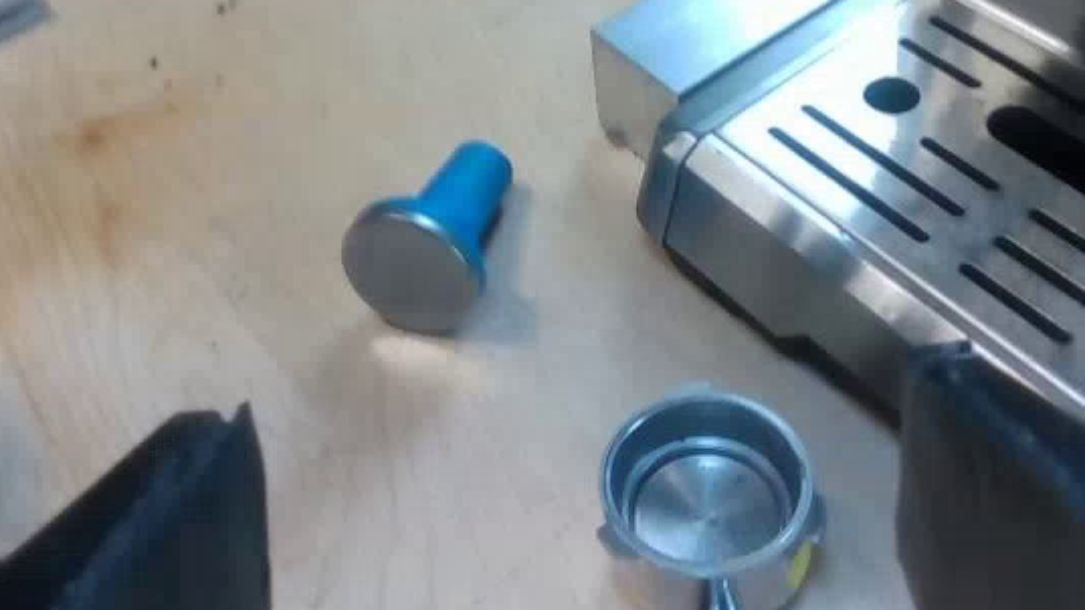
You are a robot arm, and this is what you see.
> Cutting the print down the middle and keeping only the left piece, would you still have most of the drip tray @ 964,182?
no
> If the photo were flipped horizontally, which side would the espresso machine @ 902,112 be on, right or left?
left
